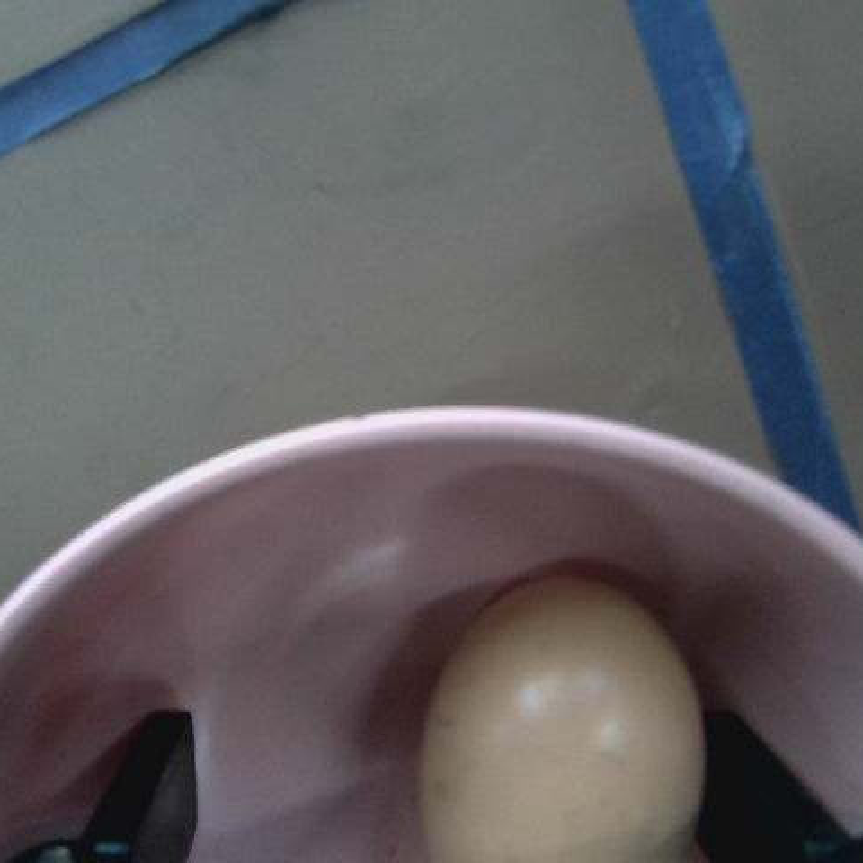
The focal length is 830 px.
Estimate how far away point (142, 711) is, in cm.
15.4
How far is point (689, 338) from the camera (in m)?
0.133
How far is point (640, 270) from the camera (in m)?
0.131
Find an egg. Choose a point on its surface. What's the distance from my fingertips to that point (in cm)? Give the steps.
Where the fingertips would meet: pixel (439, 733), depth ≈ 16.0 cm
Egg: pixel (563, 750), depth ≈ 11.5 cm
Ahead = object depth − fingertip depth = 11.5 − 16.0 = -4.5 cm
Right of the fingertips ≈ 1.4 cm
Down from the fingertips ≈ -1.4 cm
Distance = √(ahead² + right² + down²) = √((-4.5)² + 1.4² + (-1.4)²) = 4.9 cm
